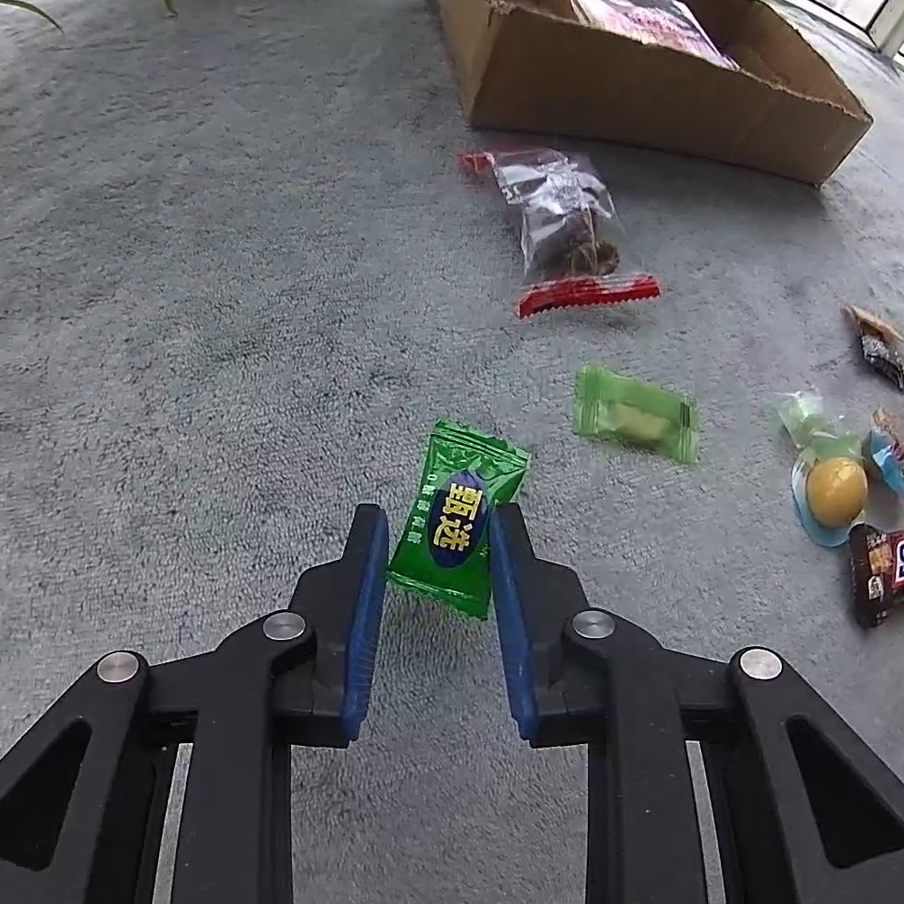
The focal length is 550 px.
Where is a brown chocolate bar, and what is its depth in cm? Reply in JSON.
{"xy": [895, 565], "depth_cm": 15.0}
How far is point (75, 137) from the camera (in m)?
0.191
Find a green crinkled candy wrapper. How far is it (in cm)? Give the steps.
Pixel: (475, 472)
Edges: (436, 598), (487, 435)
Apparent span = √((487 - 436)² + (598 - 435)²) = 171 px
Real span ≈ 4.1 cm
Distance from the camera = focal length × real span / apparent span = 550 × 4.1 / 171 = 13.2 cm
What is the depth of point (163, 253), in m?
0.171
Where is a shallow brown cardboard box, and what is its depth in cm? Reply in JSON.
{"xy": [536, 70], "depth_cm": 19.9}
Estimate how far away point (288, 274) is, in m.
0.176
